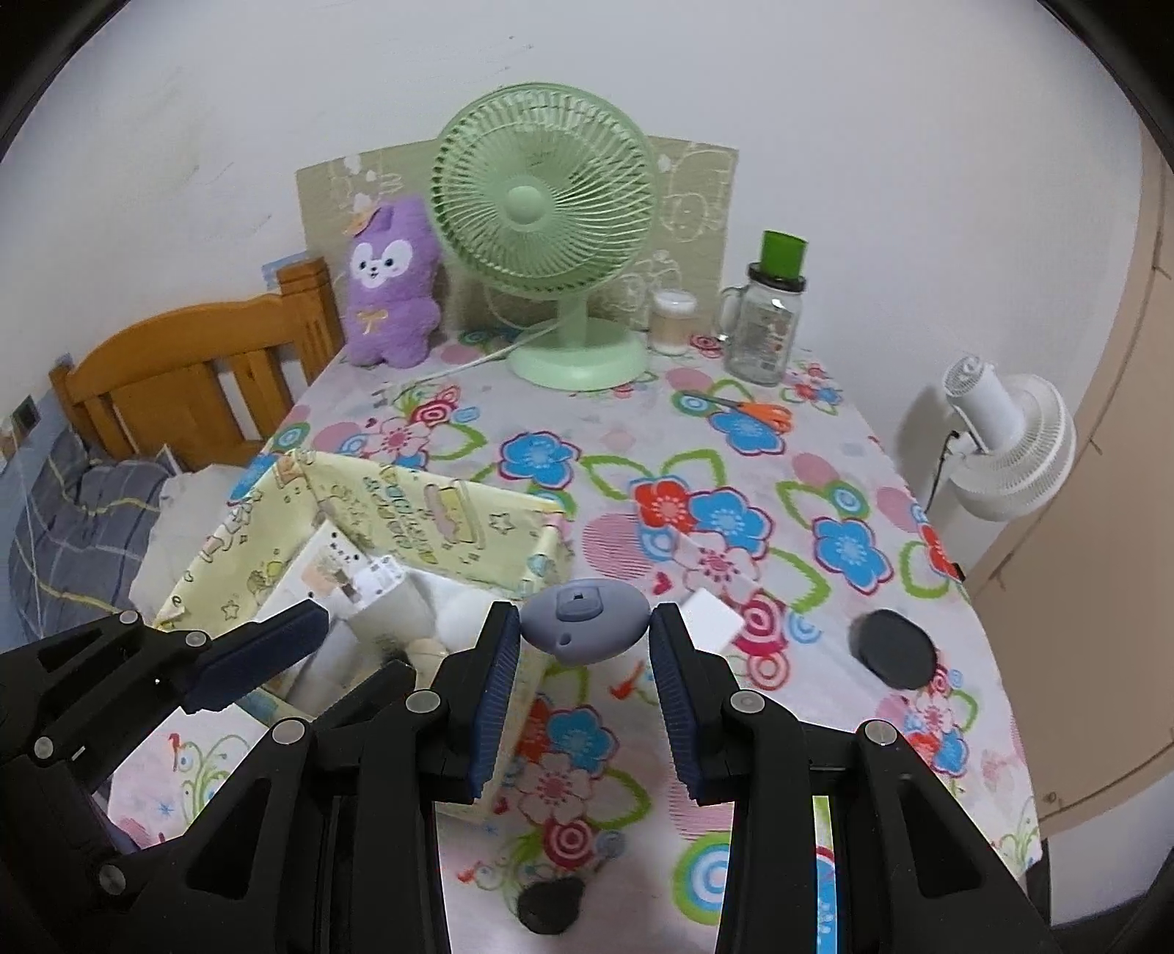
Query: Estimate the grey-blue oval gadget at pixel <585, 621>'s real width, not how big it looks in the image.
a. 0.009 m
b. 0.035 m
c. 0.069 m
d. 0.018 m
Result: b. 0.035 m
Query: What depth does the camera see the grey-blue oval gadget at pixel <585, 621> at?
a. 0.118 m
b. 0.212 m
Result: a. 0.118 m
